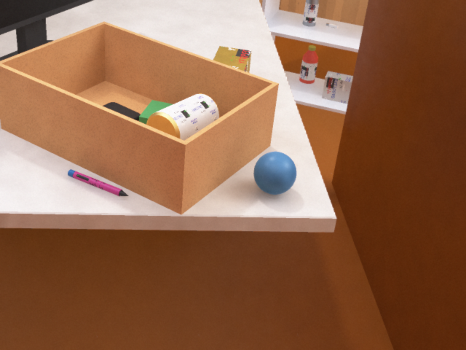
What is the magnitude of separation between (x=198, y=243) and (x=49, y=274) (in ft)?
1.385

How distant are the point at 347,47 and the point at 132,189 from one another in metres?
1.712

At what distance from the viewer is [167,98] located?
1.278 meters

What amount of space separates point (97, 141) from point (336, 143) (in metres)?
1.589

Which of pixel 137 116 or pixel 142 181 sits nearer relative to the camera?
pixel 142 181

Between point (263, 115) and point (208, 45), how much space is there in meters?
0.469

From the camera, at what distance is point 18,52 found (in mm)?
1341

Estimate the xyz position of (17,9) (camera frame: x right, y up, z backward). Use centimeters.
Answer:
(-39.3, 30.0, -125.4)

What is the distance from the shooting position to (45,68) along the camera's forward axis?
1.196 meters

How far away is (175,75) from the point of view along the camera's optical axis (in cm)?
124.3

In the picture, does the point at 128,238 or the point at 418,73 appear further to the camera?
the point at 128,238

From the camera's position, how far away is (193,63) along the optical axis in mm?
1207

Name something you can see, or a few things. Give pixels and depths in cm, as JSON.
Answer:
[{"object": "ball", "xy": [274, 173], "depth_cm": 103.5}]

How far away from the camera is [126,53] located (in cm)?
128.6

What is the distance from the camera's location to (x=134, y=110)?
125.8 centimetres

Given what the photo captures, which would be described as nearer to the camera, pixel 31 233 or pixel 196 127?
pixel 196 127

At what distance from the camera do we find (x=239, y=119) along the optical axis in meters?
1.059

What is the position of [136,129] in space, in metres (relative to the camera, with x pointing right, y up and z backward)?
(-0.138, 0.065, -0.987)
